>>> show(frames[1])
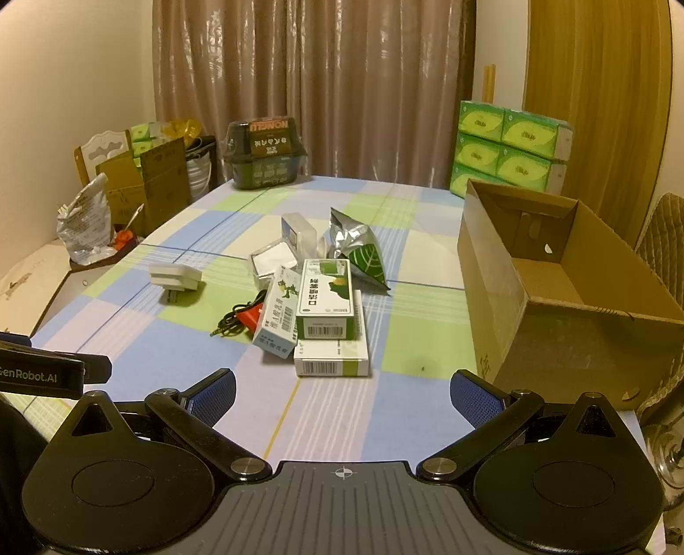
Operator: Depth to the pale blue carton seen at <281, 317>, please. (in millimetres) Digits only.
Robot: 327
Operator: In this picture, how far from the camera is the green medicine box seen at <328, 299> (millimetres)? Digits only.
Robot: 327
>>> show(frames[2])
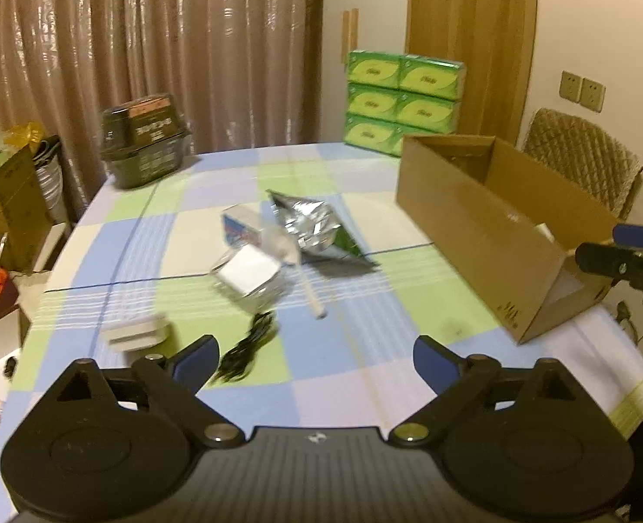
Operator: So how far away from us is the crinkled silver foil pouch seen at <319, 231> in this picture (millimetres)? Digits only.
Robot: 404
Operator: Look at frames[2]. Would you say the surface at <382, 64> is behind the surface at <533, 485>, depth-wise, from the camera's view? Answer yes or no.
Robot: yes
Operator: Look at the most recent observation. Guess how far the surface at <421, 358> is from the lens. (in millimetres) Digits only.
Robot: 127
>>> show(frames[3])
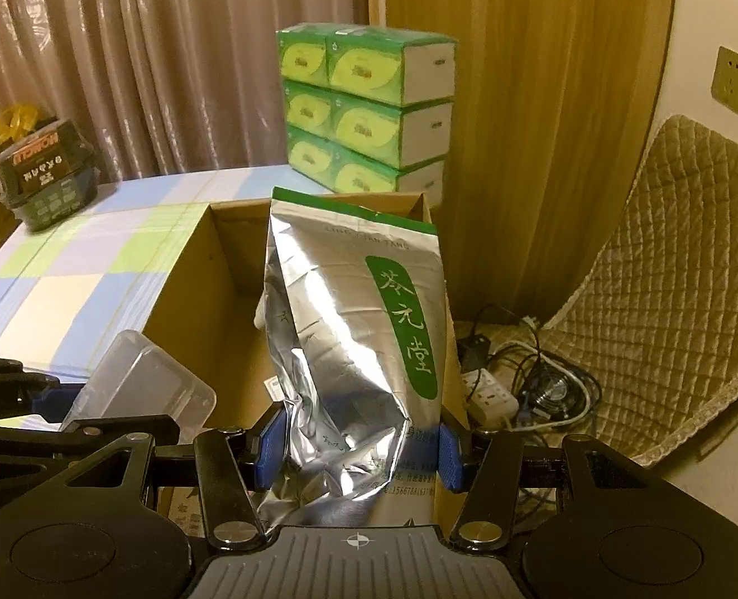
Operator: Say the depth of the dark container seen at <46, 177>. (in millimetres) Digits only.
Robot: 557
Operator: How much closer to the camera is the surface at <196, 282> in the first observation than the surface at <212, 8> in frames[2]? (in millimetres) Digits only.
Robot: 660
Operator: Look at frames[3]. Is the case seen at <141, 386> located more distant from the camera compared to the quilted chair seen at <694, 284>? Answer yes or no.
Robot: no
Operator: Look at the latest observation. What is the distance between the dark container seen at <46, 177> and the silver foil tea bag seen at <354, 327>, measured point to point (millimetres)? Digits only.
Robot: 751
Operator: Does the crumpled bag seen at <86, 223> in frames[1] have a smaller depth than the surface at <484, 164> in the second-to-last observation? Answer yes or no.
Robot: no
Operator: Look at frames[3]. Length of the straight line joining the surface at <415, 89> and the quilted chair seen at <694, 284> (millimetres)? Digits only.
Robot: 457
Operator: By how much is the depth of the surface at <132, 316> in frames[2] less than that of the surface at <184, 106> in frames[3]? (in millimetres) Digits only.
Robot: 1028
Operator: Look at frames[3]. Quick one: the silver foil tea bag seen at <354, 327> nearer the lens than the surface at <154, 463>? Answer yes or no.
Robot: no
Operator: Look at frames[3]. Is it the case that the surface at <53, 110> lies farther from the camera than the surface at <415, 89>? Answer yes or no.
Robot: yes
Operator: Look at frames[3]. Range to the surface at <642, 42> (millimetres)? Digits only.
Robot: 497
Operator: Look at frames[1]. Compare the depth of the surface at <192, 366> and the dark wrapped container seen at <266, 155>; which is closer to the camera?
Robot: surface at <192, 366>
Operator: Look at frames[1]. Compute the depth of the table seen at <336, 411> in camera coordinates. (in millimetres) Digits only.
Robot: 277
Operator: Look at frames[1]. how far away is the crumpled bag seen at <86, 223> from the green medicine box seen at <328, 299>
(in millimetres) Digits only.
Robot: 1170
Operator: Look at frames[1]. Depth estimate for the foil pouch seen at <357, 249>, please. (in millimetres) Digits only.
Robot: 437
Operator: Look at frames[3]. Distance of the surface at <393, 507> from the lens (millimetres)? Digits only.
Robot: 99
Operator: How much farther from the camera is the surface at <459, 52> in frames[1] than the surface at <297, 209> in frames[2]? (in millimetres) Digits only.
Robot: 755
